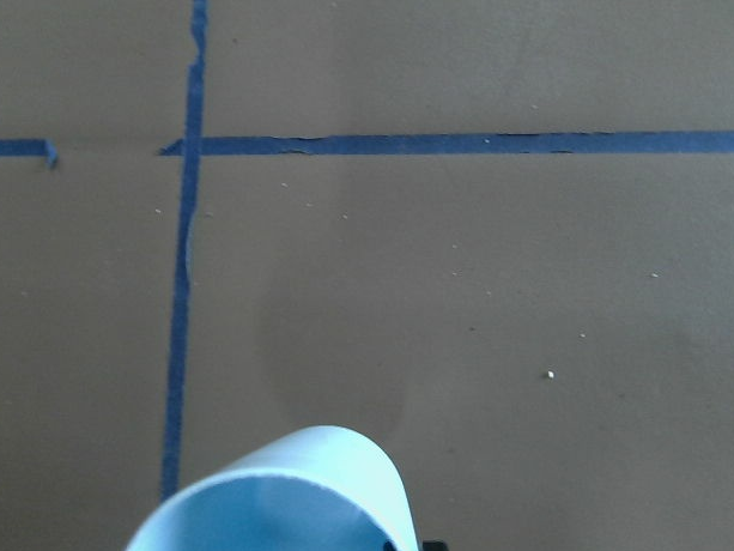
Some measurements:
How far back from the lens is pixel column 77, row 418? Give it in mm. 302
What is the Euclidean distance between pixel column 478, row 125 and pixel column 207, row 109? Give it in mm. 144
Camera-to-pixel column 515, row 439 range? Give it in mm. 262
